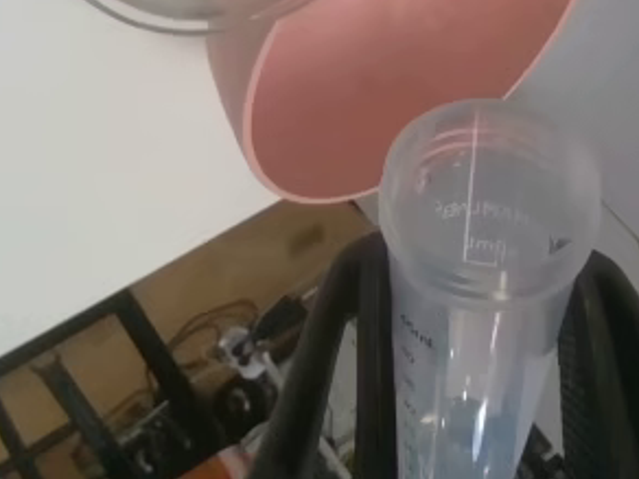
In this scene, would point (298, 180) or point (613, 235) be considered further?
point (613, 235)

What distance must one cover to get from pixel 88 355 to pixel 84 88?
1.59 metres

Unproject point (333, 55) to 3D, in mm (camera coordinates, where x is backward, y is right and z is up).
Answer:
(-314, 7, 78)

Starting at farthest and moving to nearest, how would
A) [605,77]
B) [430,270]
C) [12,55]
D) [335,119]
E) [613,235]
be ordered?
[613,235], [605,77], [335,119], [12,55], [430,270]

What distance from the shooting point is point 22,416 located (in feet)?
3.12

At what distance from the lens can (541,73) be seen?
42.5 centimetres

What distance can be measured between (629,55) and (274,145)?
20.1 cm

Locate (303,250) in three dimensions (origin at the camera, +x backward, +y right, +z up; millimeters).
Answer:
(-2068, -40, -34)

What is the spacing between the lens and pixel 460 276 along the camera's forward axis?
4.21 inches

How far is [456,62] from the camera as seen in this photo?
1.025 ft

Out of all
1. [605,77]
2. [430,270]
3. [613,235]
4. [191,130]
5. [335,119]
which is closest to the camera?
[430,270]

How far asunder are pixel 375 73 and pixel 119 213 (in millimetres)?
137

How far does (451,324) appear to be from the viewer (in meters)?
0.11

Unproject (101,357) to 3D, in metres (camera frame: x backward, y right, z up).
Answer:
(-1.798, -0.523, -0.291)

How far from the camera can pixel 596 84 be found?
0.39 metres

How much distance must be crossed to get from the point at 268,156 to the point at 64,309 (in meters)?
0.18

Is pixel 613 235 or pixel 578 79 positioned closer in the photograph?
pixel 578 79

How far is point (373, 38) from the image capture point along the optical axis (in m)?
0.32

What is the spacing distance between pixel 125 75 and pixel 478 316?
0.711 ft

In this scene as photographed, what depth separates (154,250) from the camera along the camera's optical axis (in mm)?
389

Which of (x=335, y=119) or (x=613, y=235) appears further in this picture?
(x=613, y=235)

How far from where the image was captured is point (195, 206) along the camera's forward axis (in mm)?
380

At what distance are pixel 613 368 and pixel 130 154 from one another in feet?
0.88
